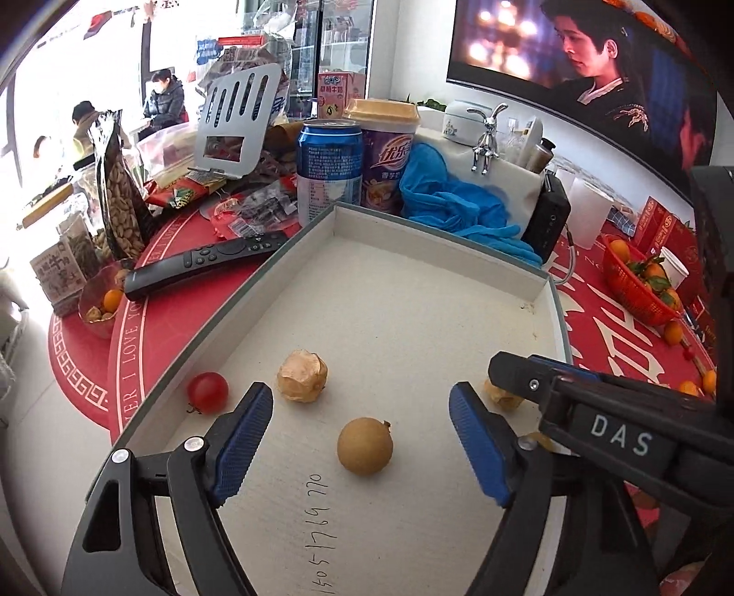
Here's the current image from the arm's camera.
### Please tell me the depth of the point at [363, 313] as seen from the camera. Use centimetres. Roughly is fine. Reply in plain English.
The point at [363, 313] sits 20 centimetres from the camera.

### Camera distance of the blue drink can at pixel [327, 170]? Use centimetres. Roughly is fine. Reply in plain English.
From the lens, the blue drink can at pixel [327, 170] is about 22 centimetres away.

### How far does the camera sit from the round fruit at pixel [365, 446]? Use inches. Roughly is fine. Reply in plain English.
The round fruit at pixel [365, 446] appears at a camera distance of 4 inches.

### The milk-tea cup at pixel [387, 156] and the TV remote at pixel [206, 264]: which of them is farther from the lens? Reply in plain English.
Checking the milk-tea cup at pixel [387, 156] against the TV remote at pixel [206, 264], the farther from the camera turns out to be the milk-tea cup.

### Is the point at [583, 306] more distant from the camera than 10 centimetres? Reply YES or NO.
YES.

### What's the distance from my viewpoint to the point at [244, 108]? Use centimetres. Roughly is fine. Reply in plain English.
The depth of the point at [244, 108] is 22 centimetres.

